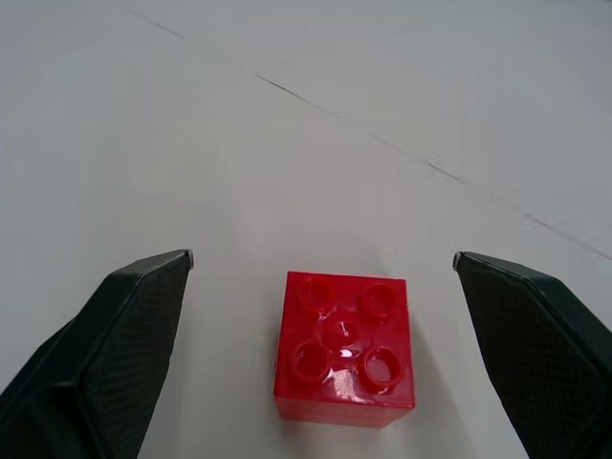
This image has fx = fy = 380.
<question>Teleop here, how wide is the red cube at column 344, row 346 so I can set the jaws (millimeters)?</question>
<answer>31 mm</answer>
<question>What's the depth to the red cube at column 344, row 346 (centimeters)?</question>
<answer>8.8 cm</answer>
